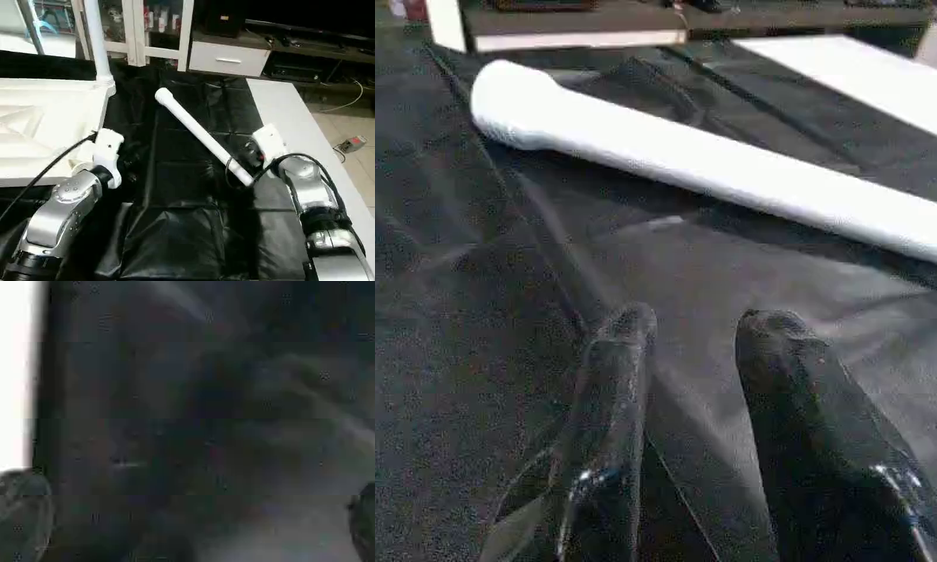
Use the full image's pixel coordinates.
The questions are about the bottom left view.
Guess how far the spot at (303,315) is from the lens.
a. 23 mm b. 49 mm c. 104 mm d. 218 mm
d. 218 mm
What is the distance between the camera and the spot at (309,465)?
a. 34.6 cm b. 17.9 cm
b. 17.9 cm
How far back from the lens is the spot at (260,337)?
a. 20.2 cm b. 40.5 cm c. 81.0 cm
a. 20.2 cm
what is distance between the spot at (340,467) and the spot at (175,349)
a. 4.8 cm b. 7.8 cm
b. 7.8 cm
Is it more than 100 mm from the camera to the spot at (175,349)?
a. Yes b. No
a. Yes
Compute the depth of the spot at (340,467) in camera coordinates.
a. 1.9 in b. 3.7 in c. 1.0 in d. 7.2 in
d. 7.2 in
